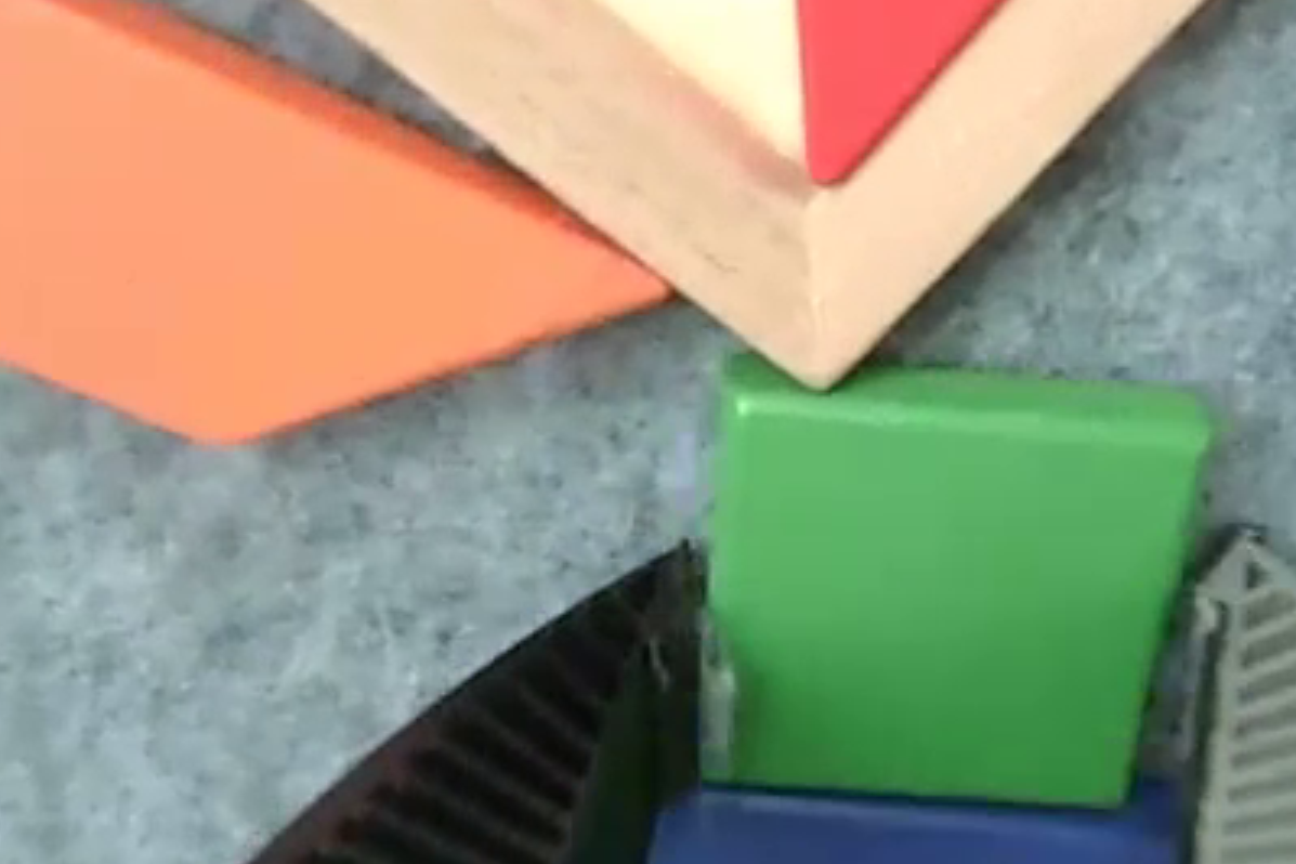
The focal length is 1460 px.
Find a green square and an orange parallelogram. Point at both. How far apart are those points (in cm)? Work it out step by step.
Green square: pixel (953, 576), depth ~ 10.7 cm
Orange parallelogram: pixel (147, 216), depth ~ 9.6 cm
Gap across the image ~ 6.0 cm
Depth gap = 10.7 - 9.6 = 1.1 cm
Total distance = sqrt(gap across the image**2 + depth gap**2) = sqrt(6.0**2 + 1.1**2) = 6.1 cm
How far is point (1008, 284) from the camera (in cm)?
10.9
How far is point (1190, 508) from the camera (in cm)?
10.6
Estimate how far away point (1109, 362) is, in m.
0.111
